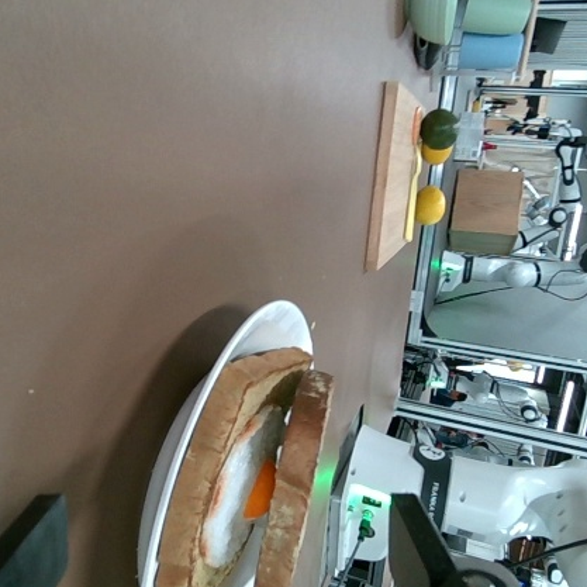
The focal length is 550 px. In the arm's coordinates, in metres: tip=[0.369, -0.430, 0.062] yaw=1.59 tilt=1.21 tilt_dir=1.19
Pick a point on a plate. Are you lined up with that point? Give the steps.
Plate: pixel (279, 327)
Going straight down, the gripper lands at: (42, 447)
Gap right in the picture: about 0.152 m
Gap up in the picture: about -0.027 m (as if seen from straight overhead; perspective puts the point's pixel above the landing spot)
Picture right, in the arm's axes = (cos(yaw), sin(yaw)) = (cos(1.59), sin(1.59)) = (-0.019, 1.000)
Picture up, in the arm's axes = (-sin(yaw), cos(yaw)) = (-1.000, -0.019)
Move = gap right * picture right + gap up * picture up = 0.152 * (-0.019, 1.000) + (-0.027) * (-1.000, -0.019) = (0.024, 0.153) m
Target = tip + move = (0.369, -0.430) + (0.024, 0.153) = (0.393, -0.277) m
Length of the move = sqrt(0.024^2 + 0.153^2) = 0.155 m
Lined up (within 0.02 m)? 0.155 >= 0.02, so no
